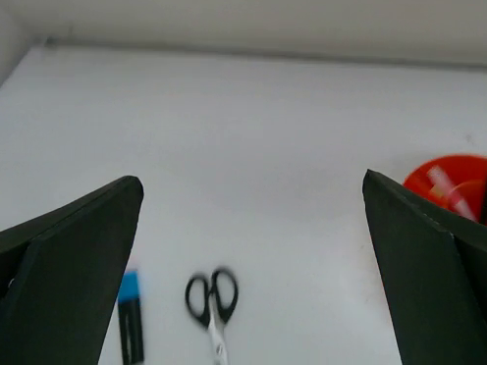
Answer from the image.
Operator: Along the direction of approach, how far does the orange organiser at [484, 199] lie ahead of the tips, in mm? A rough figure will do.
Robot: 95
Operator: How far do I shift left or right to line up with the orange organiser at [484, 199], in mm? A rough figure will do. Count right as positive.
Robot: 204
